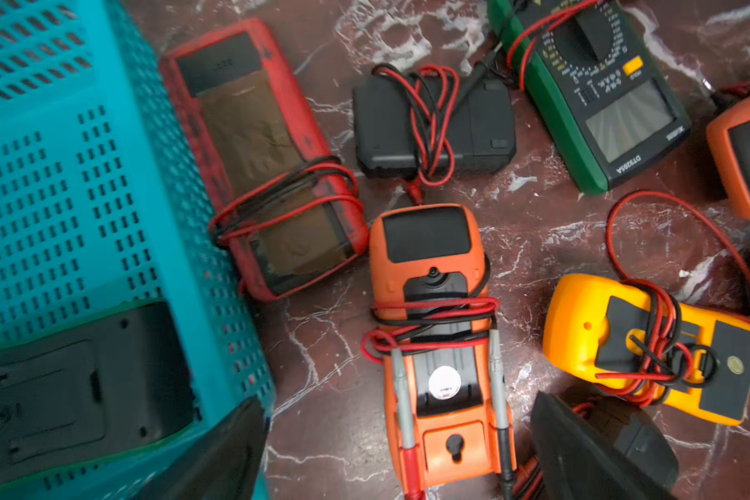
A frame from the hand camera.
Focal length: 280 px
Input: What is the full left/right, up/down, forward/back move of the jaws toward the basket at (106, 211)?
Output: left by 0.235 m, up by 0.012 m and forward by 0.151 m
Input: What is the full left/right, up/down, forward/back move of the jaws toward the black multimeter at (612, 111)?
Output: right by 0.158 m, up by 0.079 m and forward by 0.164 m
Input: What is the full left/right, up/down, forward/back move of the jaws toward the orange multimeter at (448, 413)?
Output: right by 0.032 m, down by 0.082 m and forward by 0.054 m
Input: Where's the yellow multimeter at (598, 311) relative to the claw, left or right?
Output: right
Input: How much does the wrist need to advance for the fingertips to be even with the yellow multimeter at (598, 311)?
Output: about 0.082 m
